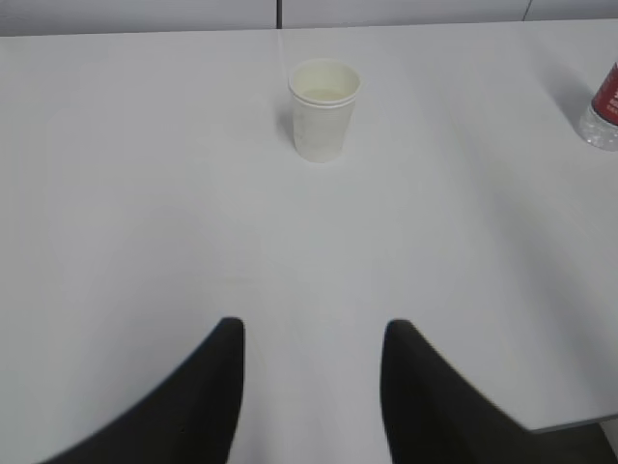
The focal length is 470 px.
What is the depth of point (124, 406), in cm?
32.4
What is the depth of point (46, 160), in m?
0.473
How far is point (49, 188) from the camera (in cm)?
44.9
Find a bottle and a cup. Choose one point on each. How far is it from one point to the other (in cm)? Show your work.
Bottle: at (600, 118), depth ≈ 52.6 cm
Cup: at (324, 86), depth ≈ 49.1 cm
Gap across the image ≈ 30.4 cm
Depth gap = 52.6 − 49.1 = 3.5 cm
Total distance = √(gap across the image² + depth gap²) = √(30.4² + 3.5²) = 30.6 cm
